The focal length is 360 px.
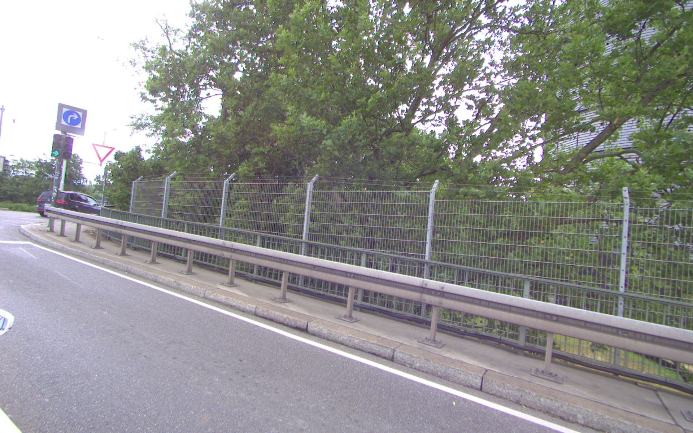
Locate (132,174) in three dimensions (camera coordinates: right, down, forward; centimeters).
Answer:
(-934, -214, 1544)

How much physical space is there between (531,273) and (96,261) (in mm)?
9023

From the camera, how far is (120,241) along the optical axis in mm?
10767

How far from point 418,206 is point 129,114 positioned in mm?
18903

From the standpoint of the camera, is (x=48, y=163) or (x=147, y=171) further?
(x=48, y=163)

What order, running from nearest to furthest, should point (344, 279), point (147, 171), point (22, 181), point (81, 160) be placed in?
1. point (344, 279)
2. point (147, 171)
3. point (22, 181)
4. point (81, 160)

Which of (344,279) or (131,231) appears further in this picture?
(131,231)

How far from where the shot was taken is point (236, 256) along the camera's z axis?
6.58 metres

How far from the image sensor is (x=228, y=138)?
11.7m

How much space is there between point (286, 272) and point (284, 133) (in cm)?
361

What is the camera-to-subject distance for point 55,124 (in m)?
13.5

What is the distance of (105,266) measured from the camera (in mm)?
7900

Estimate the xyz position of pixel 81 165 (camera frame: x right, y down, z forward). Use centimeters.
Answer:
(-3291, -727, 4394)

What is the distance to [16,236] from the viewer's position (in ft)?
36.0

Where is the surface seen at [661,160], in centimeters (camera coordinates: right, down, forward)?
(533, -108, 605)

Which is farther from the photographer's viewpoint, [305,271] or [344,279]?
[305,271]

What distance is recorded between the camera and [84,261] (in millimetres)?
8231

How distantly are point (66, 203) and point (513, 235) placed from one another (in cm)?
2428

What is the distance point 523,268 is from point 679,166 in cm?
379

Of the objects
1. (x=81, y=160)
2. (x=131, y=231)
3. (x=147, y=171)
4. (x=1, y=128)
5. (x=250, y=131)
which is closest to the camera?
(x=131, y=231)

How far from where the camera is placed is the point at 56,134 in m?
13.4

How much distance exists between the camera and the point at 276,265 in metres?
6.09

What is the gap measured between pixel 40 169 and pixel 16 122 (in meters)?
28.3
